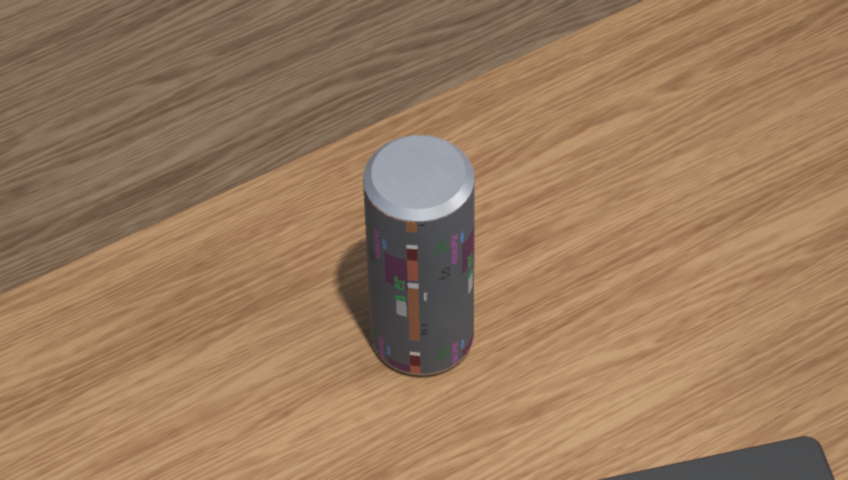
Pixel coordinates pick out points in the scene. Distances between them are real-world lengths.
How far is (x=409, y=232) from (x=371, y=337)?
0.12 m

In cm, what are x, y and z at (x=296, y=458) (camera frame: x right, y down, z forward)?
(-6.4, 10.9, 132.8)

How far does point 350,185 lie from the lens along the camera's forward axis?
1435mm

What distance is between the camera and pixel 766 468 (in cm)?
130.6

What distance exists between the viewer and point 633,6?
1.51 m

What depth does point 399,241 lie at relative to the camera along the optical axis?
1.27 metres

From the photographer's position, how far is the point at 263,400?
1.35 meters

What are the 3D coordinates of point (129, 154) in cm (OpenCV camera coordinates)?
(-26.3, -7.6, 237.9)

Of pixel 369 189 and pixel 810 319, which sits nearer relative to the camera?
pixel 369 189

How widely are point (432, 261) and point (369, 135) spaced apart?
0.631 feet

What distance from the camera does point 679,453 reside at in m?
1.33

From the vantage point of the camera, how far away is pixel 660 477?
1.30 m

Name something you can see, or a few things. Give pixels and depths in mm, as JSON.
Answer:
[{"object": "can", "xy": [420, 253], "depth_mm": 1273}]

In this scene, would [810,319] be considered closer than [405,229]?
No

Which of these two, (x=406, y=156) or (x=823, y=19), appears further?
(x=823, y=19)

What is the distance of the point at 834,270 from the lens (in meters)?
1.40

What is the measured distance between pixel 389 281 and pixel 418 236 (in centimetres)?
4.4

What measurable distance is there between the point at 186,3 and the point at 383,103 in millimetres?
224
